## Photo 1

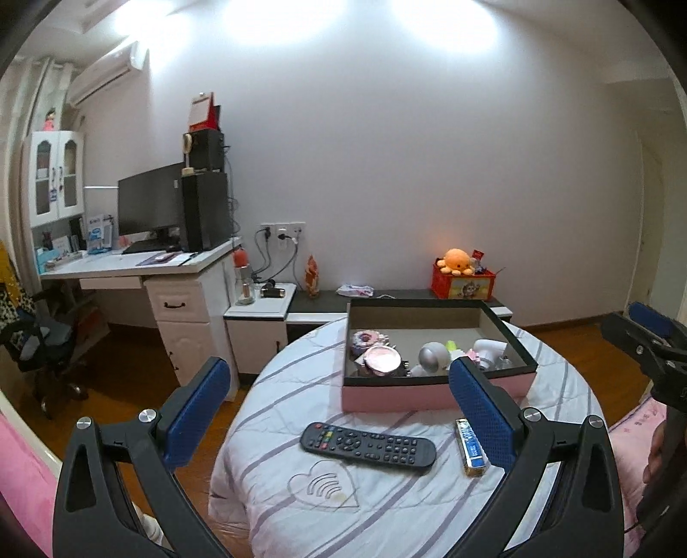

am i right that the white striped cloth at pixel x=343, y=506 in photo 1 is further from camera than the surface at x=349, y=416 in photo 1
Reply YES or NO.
NO

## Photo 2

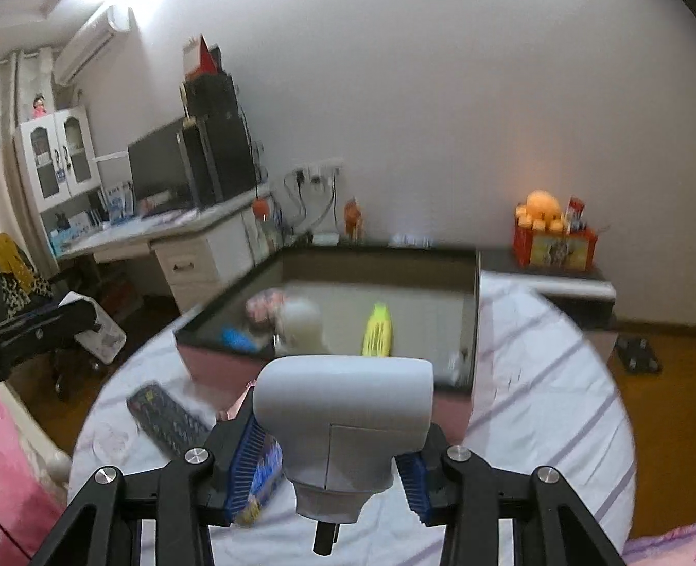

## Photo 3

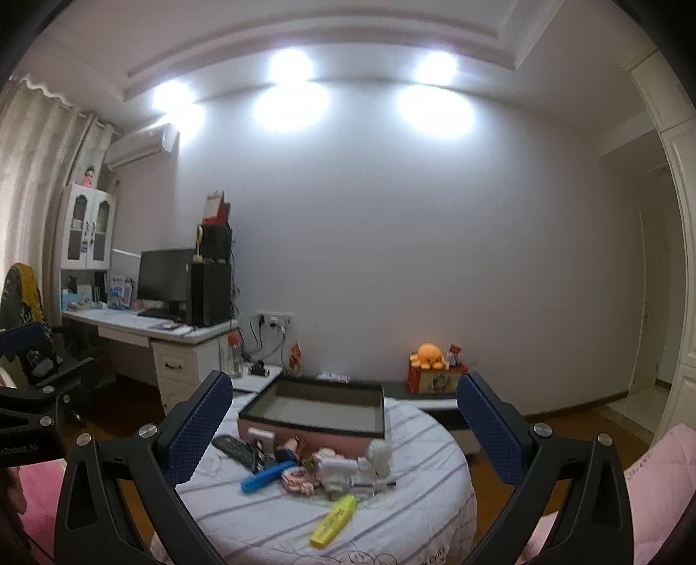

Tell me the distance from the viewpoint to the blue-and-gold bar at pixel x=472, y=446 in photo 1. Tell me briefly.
Depth: 0.223 metres.

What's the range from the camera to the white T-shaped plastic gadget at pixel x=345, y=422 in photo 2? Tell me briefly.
Roughly 0.077 metres.

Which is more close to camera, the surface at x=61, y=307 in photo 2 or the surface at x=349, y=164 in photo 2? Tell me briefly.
Going with the surface at x=61, y=307 in photo 2.

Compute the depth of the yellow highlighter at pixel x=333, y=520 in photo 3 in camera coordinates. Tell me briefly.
I'd estimate 0.263 metres.

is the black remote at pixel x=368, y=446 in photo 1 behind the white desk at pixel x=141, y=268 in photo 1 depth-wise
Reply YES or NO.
NO

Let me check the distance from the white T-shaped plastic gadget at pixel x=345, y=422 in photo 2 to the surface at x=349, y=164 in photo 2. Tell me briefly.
Looks like 1.341 metres.

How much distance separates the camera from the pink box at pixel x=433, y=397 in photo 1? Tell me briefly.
0.293 metres.

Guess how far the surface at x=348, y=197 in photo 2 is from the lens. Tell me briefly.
It's roughly 1.374 metres from the lens.

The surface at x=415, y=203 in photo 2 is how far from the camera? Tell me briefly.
That's 1.304 metres.

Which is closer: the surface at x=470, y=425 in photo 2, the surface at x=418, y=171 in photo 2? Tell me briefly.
The surface at x=470, y=425 in photo 2.

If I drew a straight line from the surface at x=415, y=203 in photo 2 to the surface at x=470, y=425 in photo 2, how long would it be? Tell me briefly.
Close to 1.198 metres.

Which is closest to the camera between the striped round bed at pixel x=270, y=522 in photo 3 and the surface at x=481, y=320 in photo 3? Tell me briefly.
The striped round bed at pixel x=270, y=522 in photo 3 is in front.

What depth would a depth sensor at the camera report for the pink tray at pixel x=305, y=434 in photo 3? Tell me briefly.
I'd say 0.432 metres.

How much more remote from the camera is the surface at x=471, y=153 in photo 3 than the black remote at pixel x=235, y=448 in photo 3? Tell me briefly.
Depth difference is 1.085 metres.

